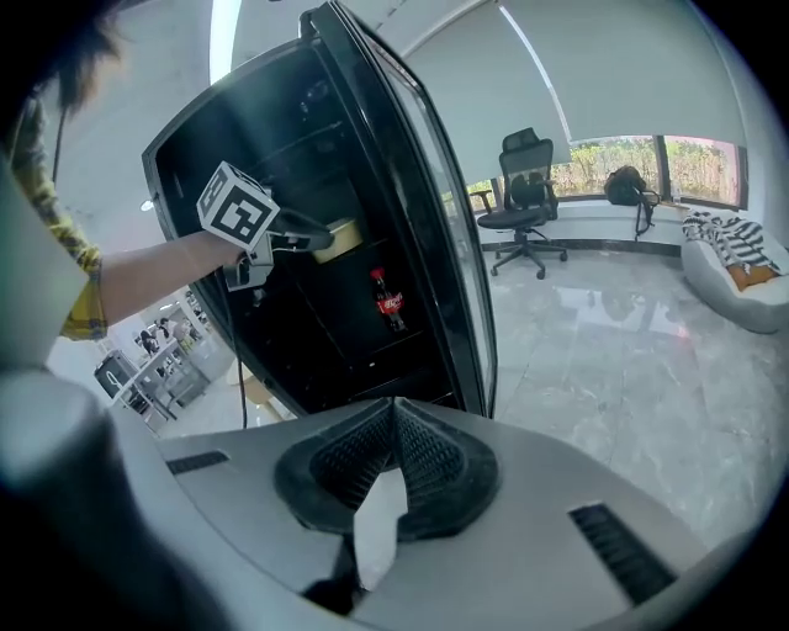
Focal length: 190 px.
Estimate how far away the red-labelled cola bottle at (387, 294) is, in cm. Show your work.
Real size ≈ 15.1 cm
Edges: (377, 267), (401, 332)
Size in the image = sqrt((401 - 377)^2 + (332 - 267)^2) = 69 px
Depth = focal length * real size / size in the image = 190 * 15.1 / 69 = 41.6 cm
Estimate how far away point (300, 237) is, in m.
0.249
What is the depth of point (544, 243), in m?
1.273
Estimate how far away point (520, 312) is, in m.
0.951
